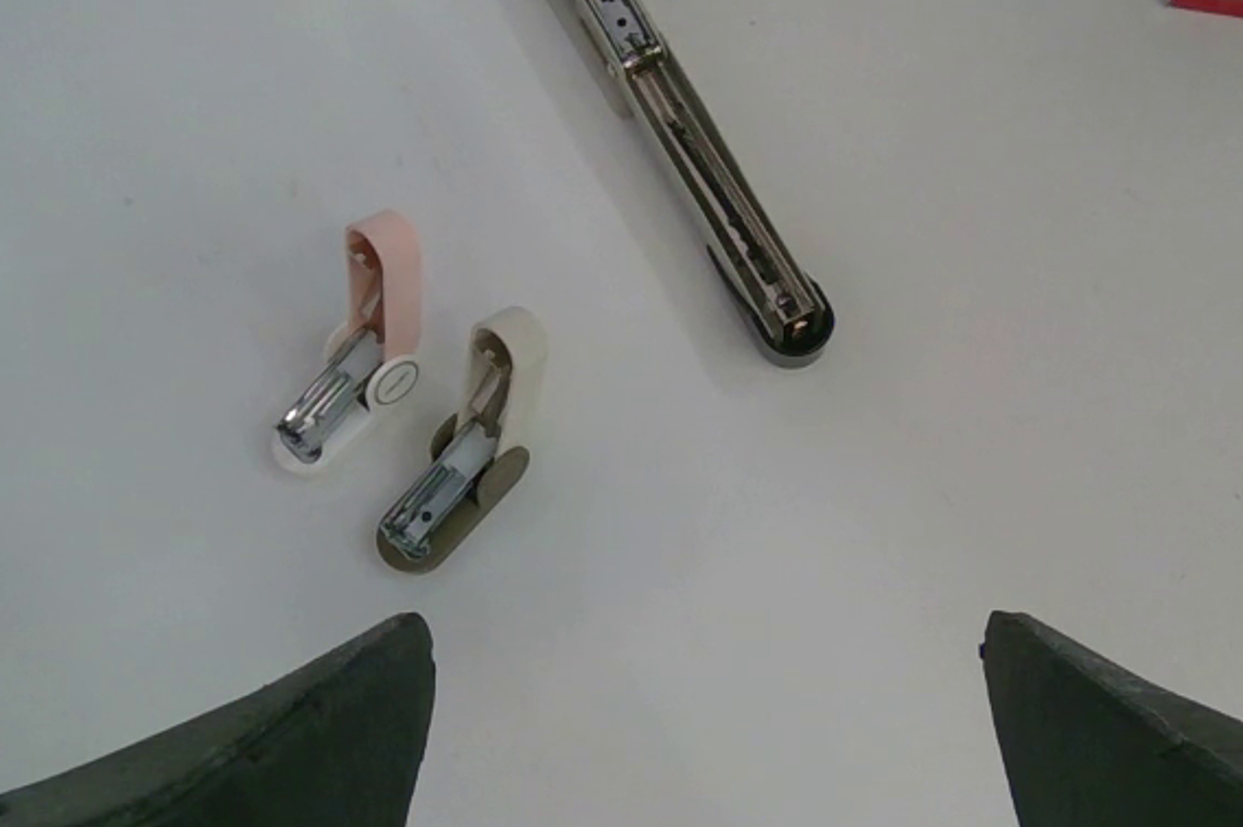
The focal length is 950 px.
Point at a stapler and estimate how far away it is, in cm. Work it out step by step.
Position in the image: (478, 447)
Endpoints: (441, 431), (524, 471)
Size in pixels = sqrt((524 - 441)^2 + (471 - 431)^2) = 92 px
Real size: about 3.4 cm
Distance = focal length * real size / size in pixels = 950 * 3.4 / 92 = 35.1 cm
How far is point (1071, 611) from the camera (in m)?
0.343
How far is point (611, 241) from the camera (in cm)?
38.4
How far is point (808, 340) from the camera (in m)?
0.350
